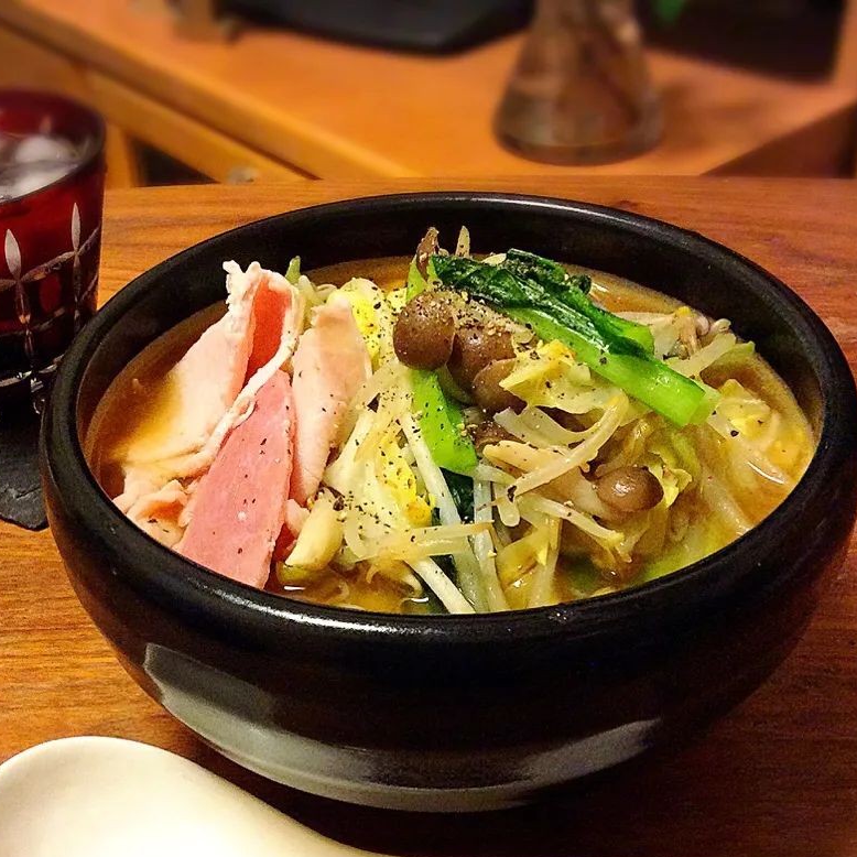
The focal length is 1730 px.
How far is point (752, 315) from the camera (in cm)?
42.5
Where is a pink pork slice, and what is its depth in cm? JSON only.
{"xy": [246, 490], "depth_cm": 40.5}
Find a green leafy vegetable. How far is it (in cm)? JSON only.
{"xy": [581, 329], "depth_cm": 41.1}
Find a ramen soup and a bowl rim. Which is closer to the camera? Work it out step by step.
Ramen soup: at (449, 436), depth ≈ 40.2 cm
Bowl rim: at (503, 626), depth ≈ 33.4 cm
Depths: 33.4 < 40.2
Closer: bowl rim
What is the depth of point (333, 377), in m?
0.426
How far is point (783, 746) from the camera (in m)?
0.399
